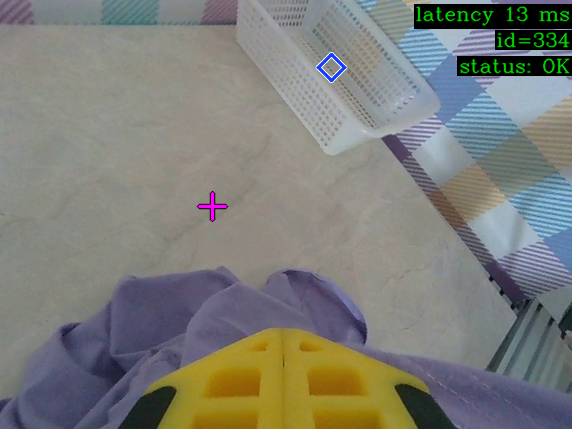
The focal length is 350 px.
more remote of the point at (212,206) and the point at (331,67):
the point at (331,67)
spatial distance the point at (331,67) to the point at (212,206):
438 mm
